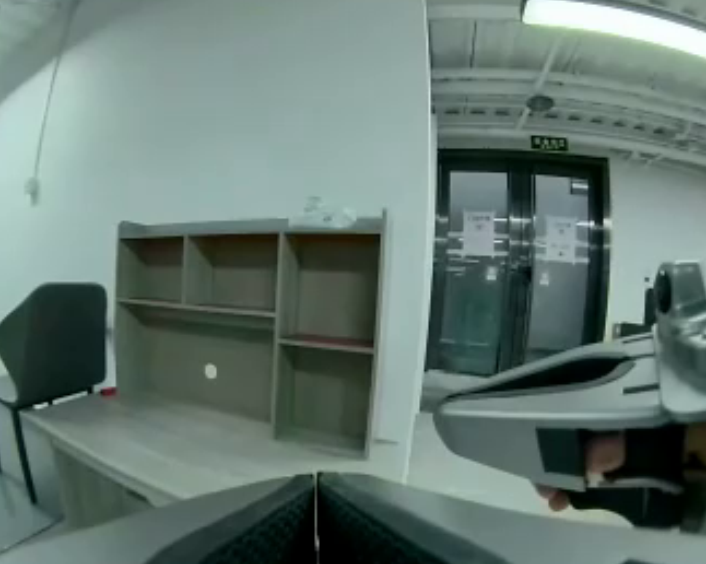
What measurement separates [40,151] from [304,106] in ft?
5.168

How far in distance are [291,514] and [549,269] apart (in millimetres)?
3855

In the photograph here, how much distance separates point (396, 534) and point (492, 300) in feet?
12.064

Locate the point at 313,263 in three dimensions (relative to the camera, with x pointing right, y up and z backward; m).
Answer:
(-0.108, 0.053, -0.911)

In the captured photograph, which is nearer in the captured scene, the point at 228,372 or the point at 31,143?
the point at 228,372

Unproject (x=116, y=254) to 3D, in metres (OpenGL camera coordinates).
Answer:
(-0.772, 0.106, -0.927)

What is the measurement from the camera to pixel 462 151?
3.450 metres

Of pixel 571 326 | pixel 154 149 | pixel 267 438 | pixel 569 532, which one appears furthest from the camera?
pixel 571 326

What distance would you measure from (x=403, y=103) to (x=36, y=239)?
1.831m

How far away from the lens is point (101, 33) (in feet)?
3.929

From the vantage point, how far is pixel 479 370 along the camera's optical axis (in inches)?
135.05

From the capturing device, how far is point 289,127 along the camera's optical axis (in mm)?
945

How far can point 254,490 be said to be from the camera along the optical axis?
0.086m

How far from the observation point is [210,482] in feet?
1.813

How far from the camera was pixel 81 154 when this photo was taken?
1.181 meters

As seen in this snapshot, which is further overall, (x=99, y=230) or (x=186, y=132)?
(x=99, y=230)

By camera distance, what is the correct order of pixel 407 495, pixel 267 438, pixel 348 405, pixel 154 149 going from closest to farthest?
pixel 407 495, pixel 267 438, pixel 348 405, pixel 154 149

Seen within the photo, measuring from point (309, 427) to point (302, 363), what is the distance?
0.620 ft

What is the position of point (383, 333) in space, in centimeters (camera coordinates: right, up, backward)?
(7.3, -12.0, -77.4)

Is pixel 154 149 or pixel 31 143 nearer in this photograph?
pixel 154 149

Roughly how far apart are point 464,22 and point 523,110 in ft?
3.629

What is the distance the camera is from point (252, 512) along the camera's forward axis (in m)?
0.071

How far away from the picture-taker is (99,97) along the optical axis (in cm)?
116.7
